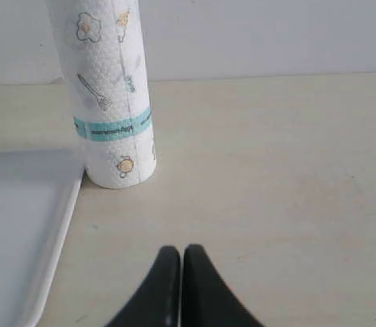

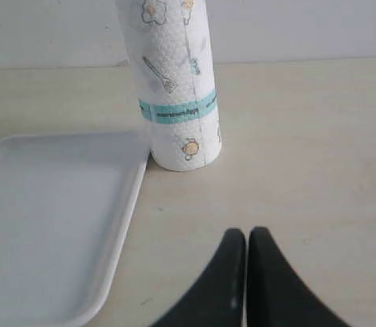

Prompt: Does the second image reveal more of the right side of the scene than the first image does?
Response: no

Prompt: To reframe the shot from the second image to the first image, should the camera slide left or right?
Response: right

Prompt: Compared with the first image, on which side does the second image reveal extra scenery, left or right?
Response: left

